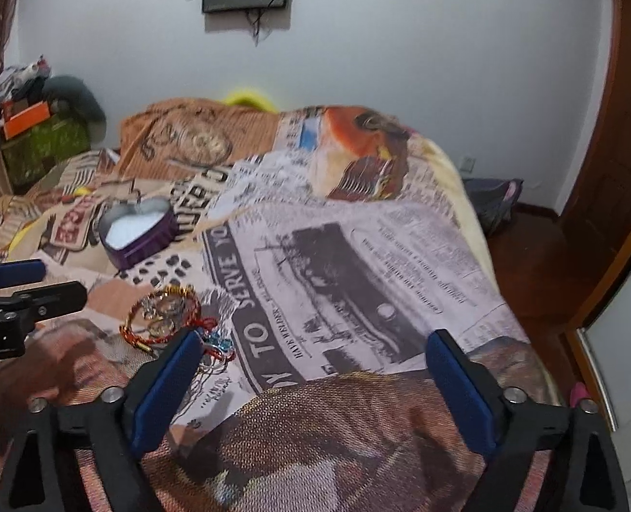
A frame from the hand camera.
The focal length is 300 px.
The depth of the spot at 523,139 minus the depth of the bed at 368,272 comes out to 107.1 centimetres.
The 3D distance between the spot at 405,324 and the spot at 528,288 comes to 136.5 centimetres.
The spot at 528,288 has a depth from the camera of 117.1 centimetres.
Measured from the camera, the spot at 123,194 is 51.3 centimetres away.
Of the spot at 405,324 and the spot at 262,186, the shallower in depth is the spot at 405,324.
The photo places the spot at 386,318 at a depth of 22.1 centimetres.
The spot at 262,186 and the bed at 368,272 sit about 21.8 centimetres from each other.
